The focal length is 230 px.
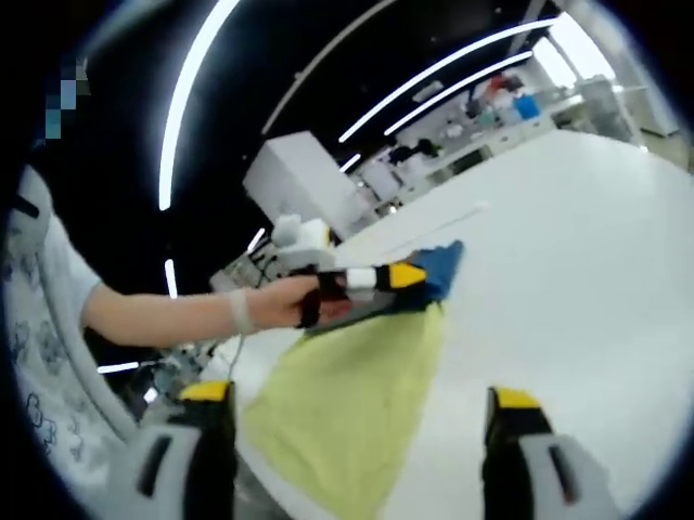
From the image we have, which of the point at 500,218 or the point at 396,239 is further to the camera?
the point at 396,239

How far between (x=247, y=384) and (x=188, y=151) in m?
3.242

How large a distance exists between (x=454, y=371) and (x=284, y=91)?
3.295m

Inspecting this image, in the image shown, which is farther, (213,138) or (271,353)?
(213,138)

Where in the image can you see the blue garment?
[440,264]

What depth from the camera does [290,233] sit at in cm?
27.4

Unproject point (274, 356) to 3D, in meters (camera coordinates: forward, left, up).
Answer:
(0.512, 0.202, -0.186)

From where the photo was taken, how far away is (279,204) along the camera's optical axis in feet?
10.442

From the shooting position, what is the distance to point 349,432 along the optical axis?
0.184m

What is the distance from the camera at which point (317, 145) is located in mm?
3256

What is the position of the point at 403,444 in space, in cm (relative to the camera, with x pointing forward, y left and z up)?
(14.1, -3.6, -12.7)

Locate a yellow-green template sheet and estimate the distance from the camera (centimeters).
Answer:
(347, 401), 22.8 centimeters

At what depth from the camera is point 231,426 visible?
0.257ft

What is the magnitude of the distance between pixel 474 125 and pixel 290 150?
453.2cm

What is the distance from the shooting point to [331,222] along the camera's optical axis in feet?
9.813

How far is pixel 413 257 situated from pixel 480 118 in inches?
234.45

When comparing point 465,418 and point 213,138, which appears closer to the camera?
point 465,418

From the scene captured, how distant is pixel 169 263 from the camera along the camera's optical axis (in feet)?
10.895

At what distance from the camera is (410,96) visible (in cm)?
446.4
